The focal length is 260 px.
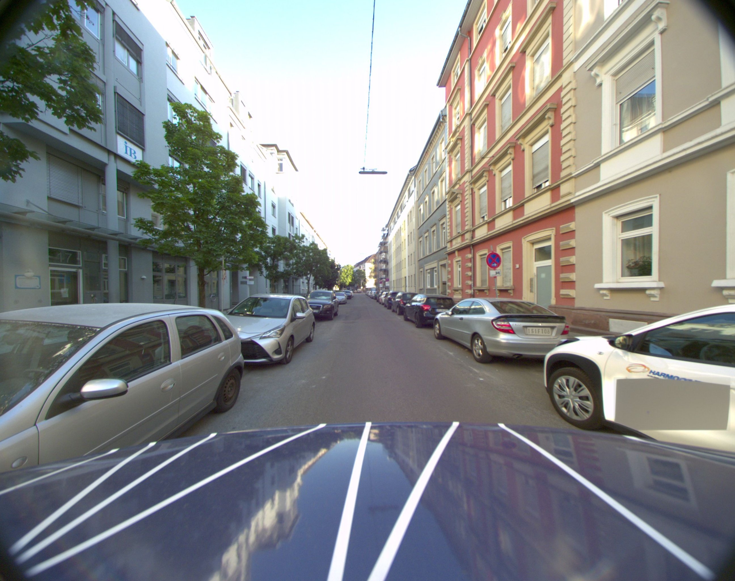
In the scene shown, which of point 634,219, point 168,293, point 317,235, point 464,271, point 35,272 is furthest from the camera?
point 317,235

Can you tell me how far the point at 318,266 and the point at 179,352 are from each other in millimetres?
29134

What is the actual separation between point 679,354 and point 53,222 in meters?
12.9

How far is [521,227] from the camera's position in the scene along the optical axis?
35.0 feet

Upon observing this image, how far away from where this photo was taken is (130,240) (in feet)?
32.7

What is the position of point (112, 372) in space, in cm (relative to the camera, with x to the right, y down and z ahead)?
(-202, 62, 203)

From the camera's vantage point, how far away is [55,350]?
1.90 m

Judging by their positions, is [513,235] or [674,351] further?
[513,235]

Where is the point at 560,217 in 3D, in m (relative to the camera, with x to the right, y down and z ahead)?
(6.48, -2.55, 8.72)

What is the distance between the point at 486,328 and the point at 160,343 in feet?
17.1

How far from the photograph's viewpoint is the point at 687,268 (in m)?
5.33

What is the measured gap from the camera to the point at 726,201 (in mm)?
4771

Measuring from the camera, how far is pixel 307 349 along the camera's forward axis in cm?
771

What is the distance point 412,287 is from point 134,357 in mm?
31500

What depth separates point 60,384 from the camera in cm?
167

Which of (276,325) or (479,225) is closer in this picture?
(276,325)

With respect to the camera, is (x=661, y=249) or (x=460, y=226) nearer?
(x=661, y=249)

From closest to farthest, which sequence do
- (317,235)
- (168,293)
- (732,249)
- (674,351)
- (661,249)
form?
(674,351)
(732,249)
(661,249)
(168,293)
(317,235)

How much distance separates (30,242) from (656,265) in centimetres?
1688

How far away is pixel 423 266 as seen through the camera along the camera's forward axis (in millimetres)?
27311

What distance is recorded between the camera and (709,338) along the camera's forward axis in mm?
1915

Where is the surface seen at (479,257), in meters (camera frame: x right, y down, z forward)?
(6.33, -2.03, 14.75)

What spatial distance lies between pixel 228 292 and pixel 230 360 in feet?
59.7
